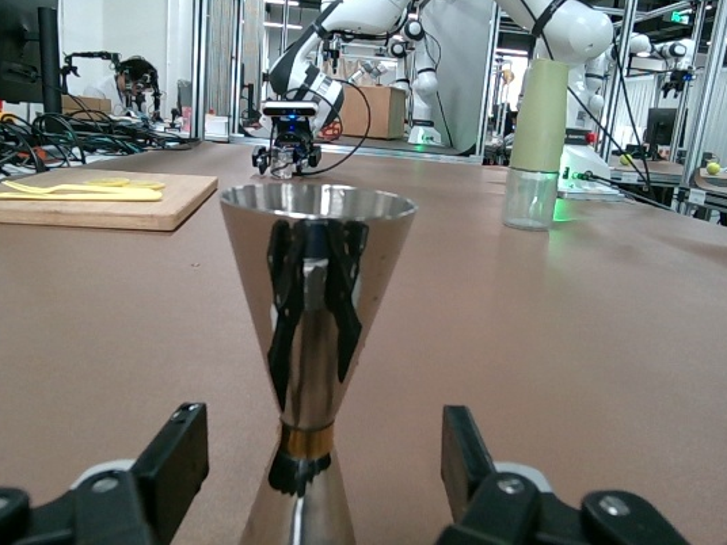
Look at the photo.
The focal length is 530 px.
To center the metal measuring cup at pixel (309, 342) on the tool axis, the gripper moves 0.0 centimetres left and 4.1 centimetres up.
From the viewpoint of this photo, the metal measuring cup at pixel (309, 342) is 11.6 centimetres away.
